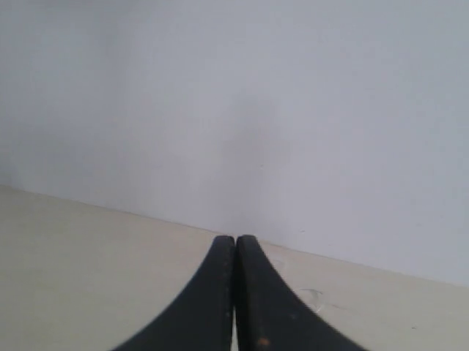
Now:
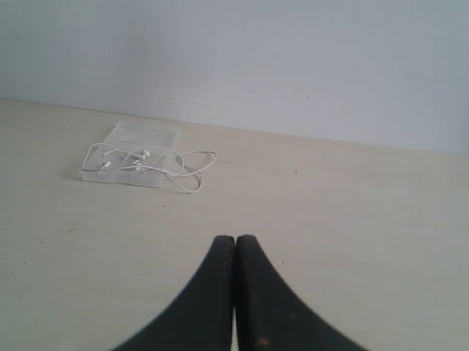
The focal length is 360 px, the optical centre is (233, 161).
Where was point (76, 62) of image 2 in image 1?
[201, 191]
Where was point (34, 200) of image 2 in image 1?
hidden
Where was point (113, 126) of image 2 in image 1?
hidden
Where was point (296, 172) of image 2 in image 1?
[415, 327]
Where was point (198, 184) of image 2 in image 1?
hidden
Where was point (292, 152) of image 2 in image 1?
[409, 299]
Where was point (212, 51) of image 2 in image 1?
[323, 188]
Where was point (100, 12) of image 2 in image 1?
[225, 153]
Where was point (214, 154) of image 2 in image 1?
[322, 295]
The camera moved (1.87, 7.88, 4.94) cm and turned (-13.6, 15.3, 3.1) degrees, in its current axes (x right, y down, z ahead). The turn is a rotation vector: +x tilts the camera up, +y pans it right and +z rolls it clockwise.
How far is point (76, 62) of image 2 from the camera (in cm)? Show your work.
Match in image 1: (201, 191)
Lens distortion: small
Corrected for the turn = (201, 191) rotated by (13.6, -15.3, -3.1) degrees = (98, 108)
Disparity in y = 108 - 62 = 46 px
Pixels from centre = 108 - 161 = -53 px
Depth = (focal length * move down - pixels from centre * move ahead) / disparity = (360 * 7.88 - (-53) * 4.94) / 46 = (2836.8 - (-261.82)) / 46 = 3098.62 / 46 = 67.4 cm
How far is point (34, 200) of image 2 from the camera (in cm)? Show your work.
Match in image 1: hidden, so can't triangulate
Estimated depth ≈ 46.2 cm
